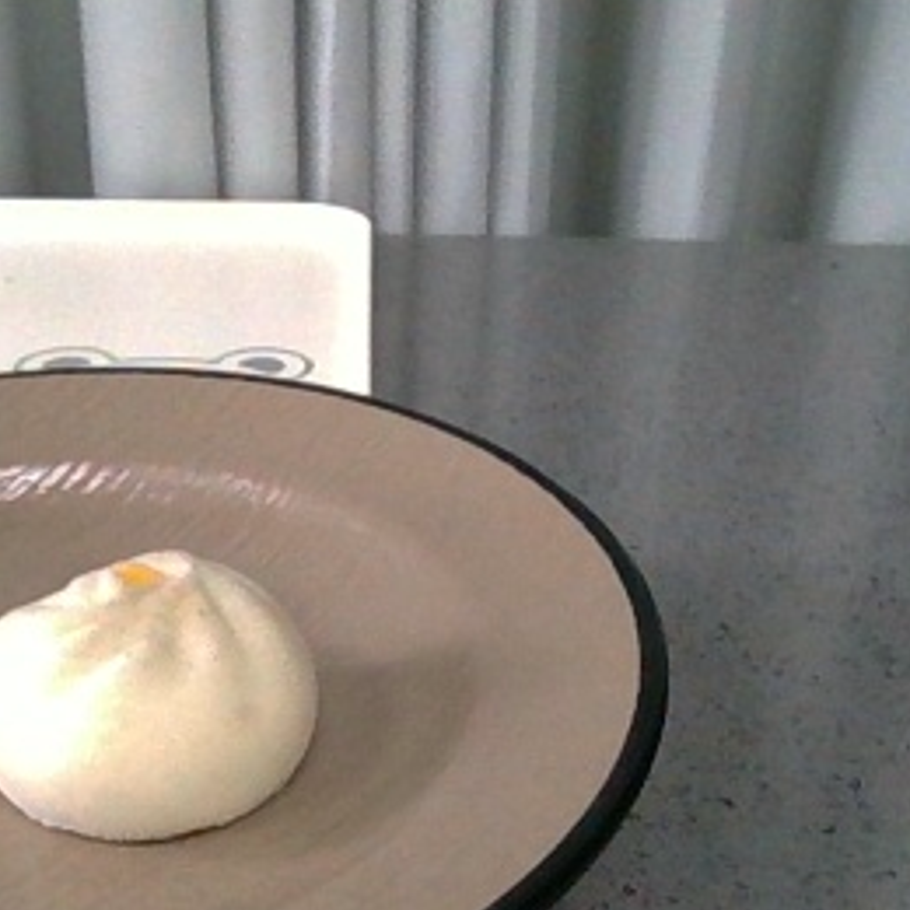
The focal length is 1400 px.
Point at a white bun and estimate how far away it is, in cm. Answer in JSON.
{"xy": [145, 698], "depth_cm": 22.6}
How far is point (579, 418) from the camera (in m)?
0.466
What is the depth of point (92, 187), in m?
0.681
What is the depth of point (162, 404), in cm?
33.9
